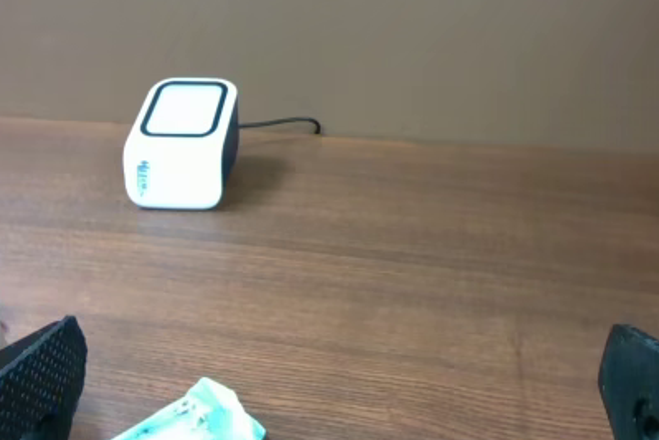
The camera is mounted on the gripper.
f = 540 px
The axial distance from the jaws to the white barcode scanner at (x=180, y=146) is 0.364 m.
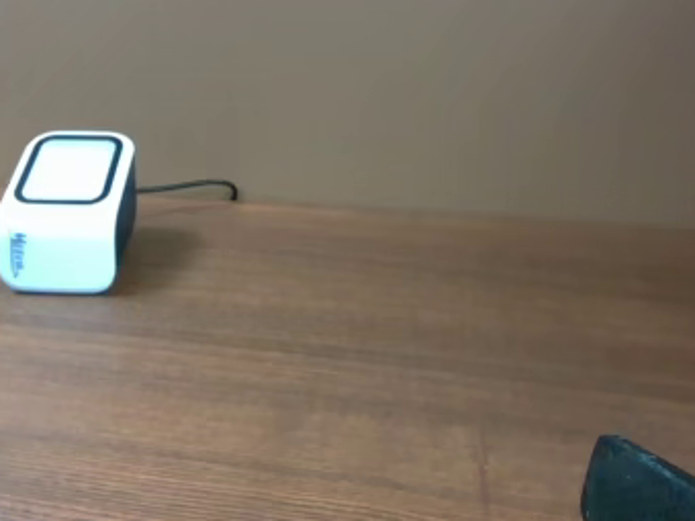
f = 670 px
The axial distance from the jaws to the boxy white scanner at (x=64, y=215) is 0.364 m.
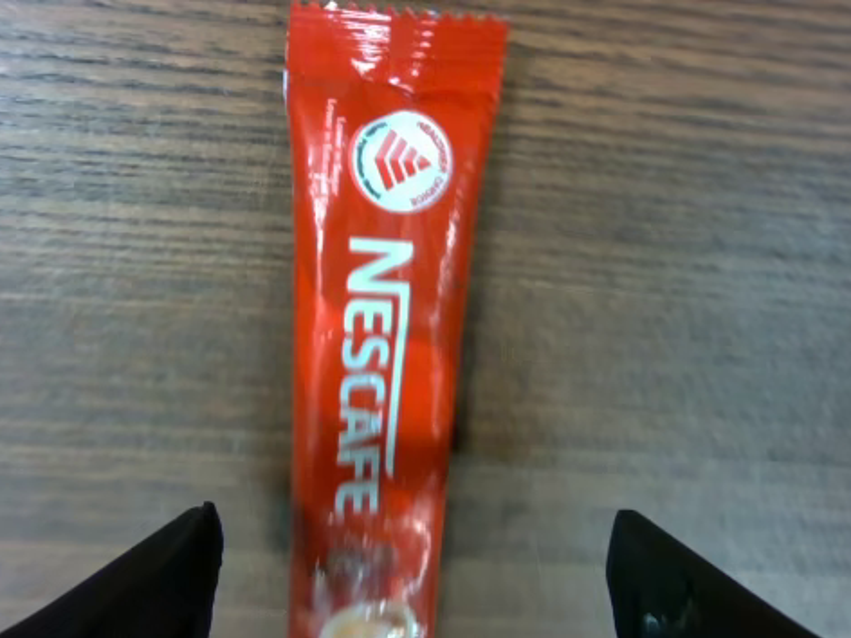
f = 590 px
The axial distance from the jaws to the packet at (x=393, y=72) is 0.022 m.
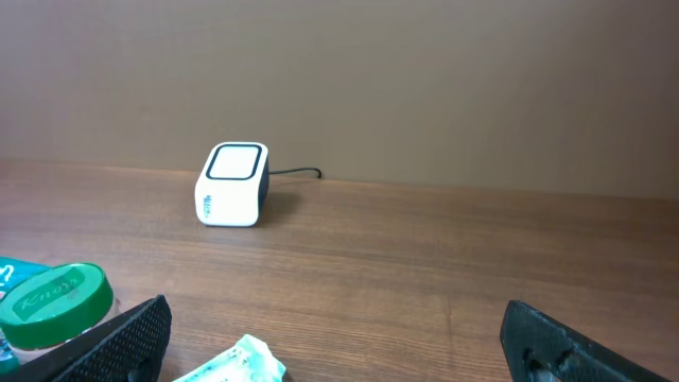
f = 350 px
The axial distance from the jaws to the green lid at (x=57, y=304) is 0.112 m.
